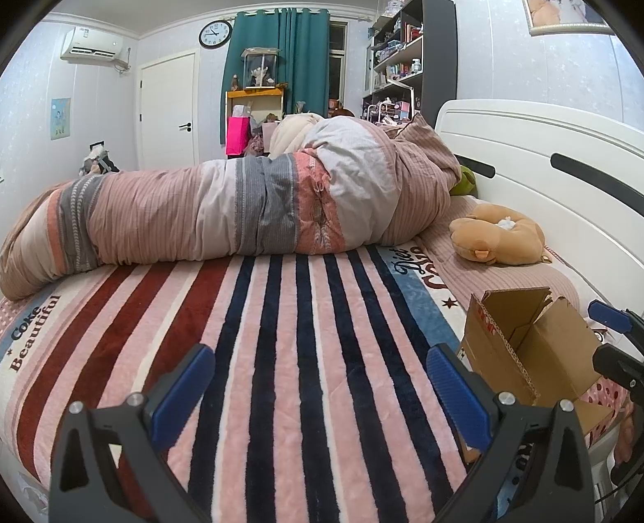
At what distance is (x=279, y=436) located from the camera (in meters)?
0.26

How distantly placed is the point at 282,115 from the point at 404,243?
7.906ft

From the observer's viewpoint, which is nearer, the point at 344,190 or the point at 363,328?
the point at 363,328

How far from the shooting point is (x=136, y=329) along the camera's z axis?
37.6 cm

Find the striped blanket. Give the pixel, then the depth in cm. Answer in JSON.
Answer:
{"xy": [289, 343], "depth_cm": 40.4}

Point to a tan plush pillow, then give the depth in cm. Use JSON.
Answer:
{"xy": [499, 240], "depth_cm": 48.1}

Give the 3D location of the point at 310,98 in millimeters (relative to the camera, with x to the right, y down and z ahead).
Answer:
(-124, -1836, 2411)

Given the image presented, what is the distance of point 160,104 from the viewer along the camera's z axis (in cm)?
223.4

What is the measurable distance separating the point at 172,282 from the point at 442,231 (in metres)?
0.75

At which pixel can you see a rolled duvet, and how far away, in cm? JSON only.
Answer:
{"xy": [240, 211], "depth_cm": 55.8}

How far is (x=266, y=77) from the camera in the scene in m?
2.14

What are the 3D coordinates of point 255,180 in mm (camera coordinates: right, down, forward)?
(-162, -200, 579)

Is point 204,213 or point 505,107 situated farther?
point 505,107

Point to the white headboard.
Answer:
[548,178]

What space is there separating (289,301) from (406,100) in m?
2.01

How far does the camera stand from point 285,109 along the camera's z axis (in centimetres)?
244.9

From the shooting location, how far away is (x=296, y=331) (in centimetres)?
43.1

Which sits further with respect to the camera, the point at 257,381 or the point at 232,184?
the point at 232,184

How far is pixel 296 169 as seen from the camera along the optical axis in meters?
0.60

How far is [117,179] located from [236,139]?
6.986 feet

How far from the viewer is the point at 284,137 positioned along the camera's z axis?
1.80 metres
